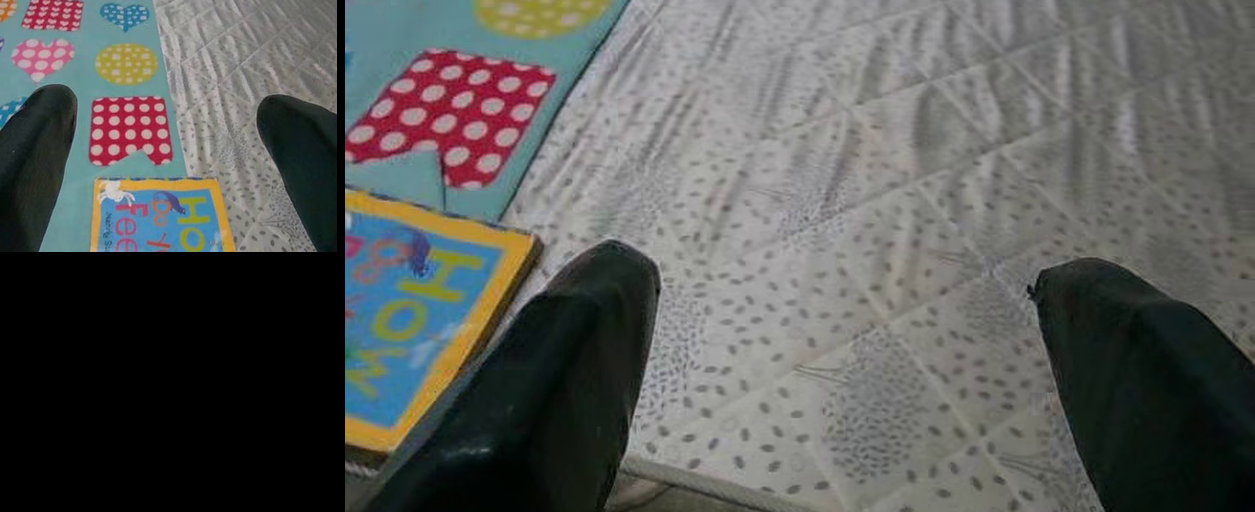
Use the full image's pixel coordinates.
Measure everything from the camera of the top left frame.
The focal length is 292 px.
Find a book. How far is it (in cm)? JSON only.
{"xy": [163, 220], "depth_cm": 38.6}
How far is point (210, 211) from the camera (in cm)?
40.2
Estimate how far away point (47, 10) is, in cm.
70.9
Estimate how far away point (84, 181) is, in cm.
41.5
